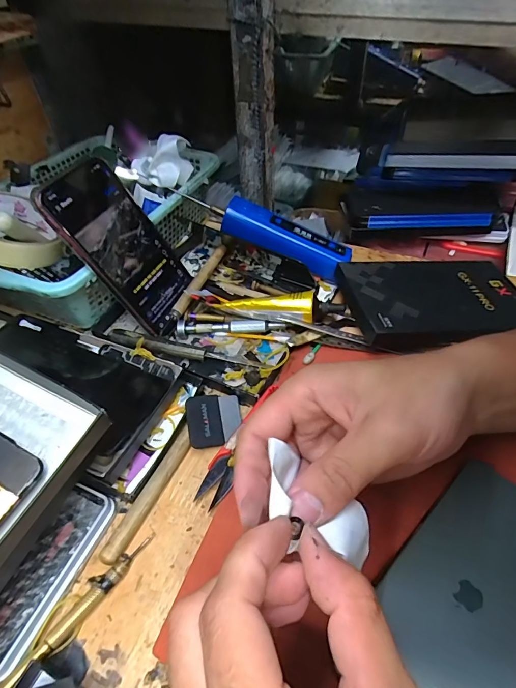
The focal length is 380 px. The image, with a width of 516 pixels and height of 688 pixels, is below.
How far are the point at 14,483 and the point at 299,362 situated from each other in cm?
21.4

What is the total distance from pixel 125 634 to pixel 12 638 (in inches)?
2.22

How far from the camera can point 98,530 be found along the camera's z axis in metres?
0.240

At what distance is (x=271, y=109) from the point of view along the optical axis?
350 mm

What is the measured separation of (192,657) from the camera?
0.123m

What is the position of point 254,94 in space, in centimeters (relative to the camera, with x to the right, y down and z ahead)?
(-0.3, -21.4, 32.9)

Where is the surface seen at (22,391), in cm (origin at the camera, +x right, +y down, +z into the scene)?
(-13.7, 2.8, 22.4)

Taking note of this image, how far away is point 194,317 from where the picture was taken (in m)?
0.357

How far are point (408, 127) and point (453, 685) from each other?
650mm

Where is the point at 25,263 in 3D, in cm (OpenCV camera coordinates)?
(-19.9, -6.9, 32.9)

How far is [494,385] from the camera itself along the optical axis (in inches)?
8.38

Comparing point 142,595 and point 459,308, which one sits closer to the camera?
point 142,595

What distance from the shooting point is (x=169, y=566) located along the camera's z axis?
234mm

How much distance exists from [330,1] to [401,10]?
0.053 meters

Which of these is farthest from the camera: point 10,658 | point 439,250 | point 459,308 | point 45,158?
point 439,250

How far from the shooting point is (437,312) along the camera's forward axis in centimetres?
32.2

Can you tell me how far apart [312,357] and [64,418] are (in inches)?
7.54

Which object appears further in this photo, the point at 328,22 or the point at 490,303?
the point at 490,303

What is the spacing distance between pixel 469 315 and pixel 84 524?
331 millimetres

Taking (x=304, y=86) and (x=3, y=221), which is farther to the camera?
(x=304, y=86)

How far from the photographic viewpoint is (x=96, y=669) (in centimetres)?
20.3

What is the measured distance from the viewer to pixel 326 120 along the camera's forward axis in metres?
0.765

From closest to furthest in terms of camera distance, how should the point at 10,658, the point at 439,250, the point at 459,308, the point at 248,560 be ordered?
the point at 248,560 → the point at 10,658 → the point at 459,308 → the point at 439,250
